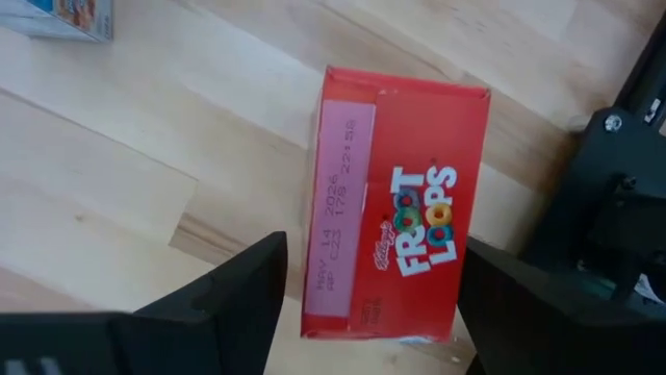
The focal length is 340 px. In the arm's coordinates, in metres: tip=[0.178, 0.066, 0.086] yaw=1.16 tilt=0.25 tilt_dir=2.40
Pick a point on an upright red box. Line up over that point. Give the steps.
Upright red box: at (395, 234)
Spot straight below the gripper: (369, 246)
Offset right in the picture ≈ 0.002 m
Offset up in the picture ≈ 0.010 m
Picture right, in the arm's axes = (cos(yaw), sin(yaw)) = (cos(1.16), sin(1.16)) = (0.399, 0.917)
Picture up, in the arm's axes = (-sin(yaw), cos(yaw)) = (-0.917, 0.399)
Move = offset right · picture right + offset up · picture up = 0.002 · (0.399, 0.917) + 0.010 · (-0.917, 0.399) = (-0.008, 0.006) m
Target = tip + move = (0.178, 0.066) + (-0.008, 0.006) = (0.170, 0.072) m
Length of the move = √((-0.008)² + 0.006²) = 0.010 m
Lined up before the move (within 0.02 m)? 0.010 < 0.02, so yes
